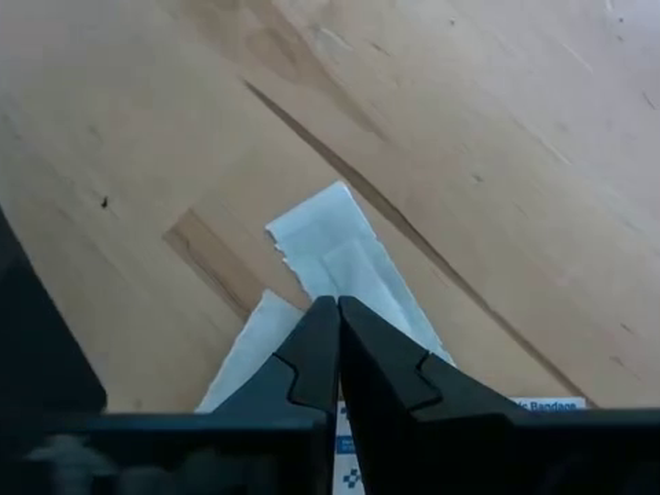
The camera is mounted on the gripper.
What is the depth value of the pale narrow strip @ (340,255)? About 4.3 inches
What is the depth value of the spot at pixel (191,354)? About 4.3 inches
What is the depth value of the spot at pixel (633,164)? About 4.3 inches
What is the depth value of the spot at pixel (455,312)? About 4.2 inches
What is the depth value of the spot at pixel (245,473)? About 1.4 inches
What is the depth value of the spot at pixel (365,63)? About 4.5 inches
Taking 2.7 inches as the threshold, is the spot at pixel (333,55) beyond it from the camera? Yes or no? Yes
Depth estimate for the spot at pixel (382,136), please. About 4.4 inches
